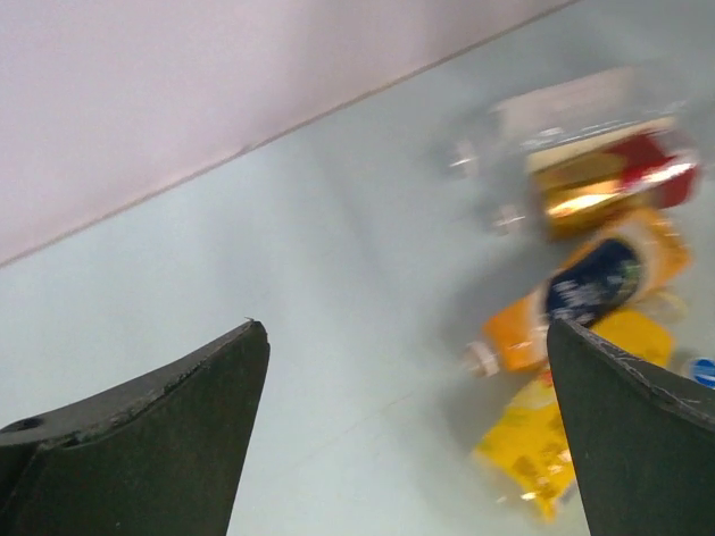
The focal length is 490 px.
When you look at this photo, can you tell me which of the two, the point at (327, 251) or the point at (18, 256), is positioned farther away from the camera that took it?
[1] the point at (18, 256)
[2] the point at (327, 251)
1
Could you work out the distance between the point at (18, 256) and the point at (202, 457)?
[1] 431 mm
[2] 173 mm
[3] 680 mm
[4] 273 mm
3
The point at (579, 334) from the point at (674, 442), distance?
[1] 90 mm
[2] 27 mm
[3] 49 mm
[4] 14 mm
3
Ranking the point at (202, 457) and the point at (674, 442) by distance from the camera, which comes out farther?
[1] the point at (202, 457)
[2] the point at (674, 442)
1
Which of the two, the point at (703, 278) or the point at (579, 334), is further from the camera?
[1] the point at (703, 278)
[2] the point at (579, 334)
1
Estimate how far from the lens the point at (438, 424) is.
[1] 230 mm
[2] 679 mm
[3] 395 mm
3
